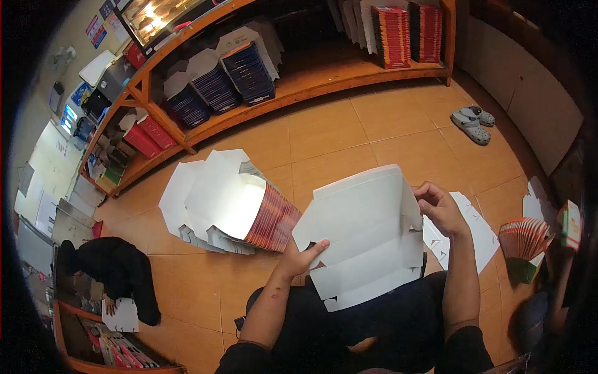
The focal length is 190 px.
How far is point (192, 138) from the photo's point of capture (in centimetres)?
123.7

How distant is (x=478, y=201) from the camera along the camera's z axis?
56.8 cm

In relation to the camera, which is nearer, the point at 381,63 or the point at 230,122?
the point at 381,63

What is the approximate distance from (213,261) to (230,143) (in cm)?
78.1

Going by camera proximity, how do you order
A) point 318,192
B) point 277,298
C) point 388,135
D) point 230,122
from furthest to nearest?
point 230,122 > point 388,135 > point 277,298 > point 318,192

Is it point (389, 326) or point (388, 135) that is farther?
point (388, 135)

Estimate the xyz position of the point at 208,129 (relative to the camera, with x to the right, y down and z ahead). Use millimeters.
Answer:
(-698, -428, 1214)

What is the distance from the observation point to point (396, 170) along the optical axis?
1.048 feet

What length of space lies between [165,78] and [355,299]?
164.7 centimetres

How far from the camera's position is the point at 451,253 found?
298 mm

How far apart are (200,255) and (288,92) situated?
1.041m

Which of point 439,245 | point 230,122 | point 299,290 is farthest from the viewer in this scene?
point 230,122

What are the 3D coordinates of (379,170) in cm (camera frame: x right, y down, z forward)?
(13.1, -3.2, 31.7)

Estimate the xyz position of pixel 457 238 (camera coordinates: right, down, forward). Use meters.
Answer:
(0.296, 0.096, 0.276)

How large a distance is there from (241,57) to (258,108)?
0.342 m

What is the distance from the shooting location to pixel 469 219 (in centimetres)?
55.3

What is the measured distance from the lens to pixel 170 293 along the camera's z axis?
771 mm

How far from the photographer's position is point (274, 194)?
552 mm

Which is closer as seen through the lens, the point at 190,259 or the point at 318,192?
the point at 318,192

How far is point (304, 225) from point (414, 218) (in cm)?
24.6

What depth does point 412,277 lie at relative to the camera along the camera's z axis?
0.430 metres

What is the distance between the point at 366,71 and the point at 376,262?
102.7 cm

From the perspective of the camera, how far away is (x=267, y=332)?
32.8 centimetres
